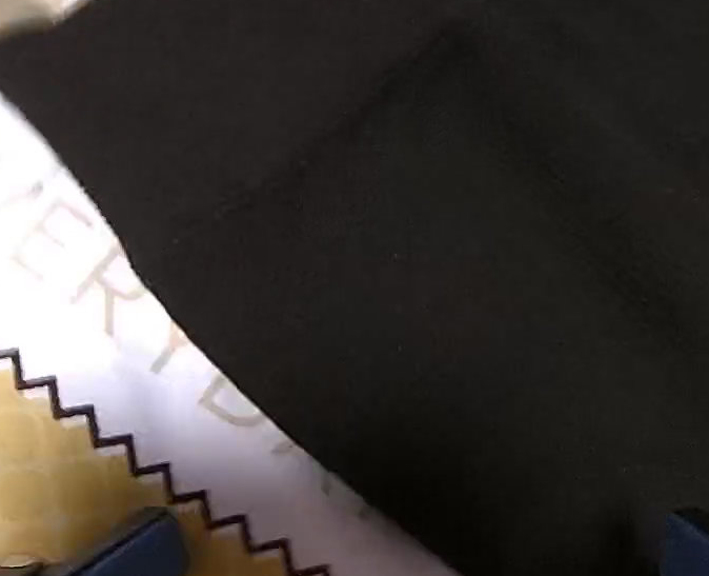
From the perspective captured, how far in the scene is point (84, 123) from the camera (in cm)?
15.8

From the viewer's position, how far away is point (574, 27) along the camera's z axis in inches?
8.23

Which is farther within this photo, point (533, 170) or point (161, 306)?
point (533, 170)

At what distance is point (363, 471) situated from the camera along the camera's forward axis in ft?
0.499

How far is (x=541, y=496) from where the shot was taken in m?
0.159

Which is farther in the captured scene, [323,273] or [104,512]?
[323,273]

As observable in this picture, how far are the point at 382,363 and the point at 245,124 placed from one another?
0.059 meters

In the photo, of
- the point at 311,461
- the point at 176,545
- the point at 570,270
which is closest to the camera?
the point at 176,545

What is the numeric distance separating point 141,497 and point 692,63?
0.198 m

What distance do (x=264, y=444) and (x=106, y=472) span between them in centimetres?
3.1

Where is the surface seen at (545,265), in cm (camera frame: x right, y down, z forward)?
(4.3, -0.5, 17.3)

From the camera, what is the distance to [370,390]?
0.512ft

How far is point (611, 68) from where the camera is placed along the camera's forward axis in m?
0.209

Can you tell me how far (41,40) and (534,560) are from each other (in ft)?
0.519

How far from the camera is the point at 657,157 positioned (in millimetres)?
199

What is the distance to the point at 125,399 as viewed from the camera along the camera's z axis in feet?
0.473

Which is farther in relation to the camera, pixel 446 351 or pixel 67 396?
pixel 446 351

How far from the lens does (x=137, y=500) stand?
0.456 ft

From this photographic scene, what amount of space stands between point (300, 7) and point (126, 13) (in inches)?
1.64

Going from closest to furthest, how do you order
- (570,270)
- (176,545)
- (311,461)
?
(176,545)
(311,461)
(570,270)

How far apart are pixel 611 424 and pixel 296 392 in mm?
71

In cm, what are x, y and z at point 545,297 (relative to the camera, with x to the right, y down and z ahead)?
(4.2, 0.2, 17.1)

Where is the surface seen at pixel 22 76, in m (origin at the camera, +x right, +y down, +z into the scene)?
(-0.074, -0.047, 0.159)
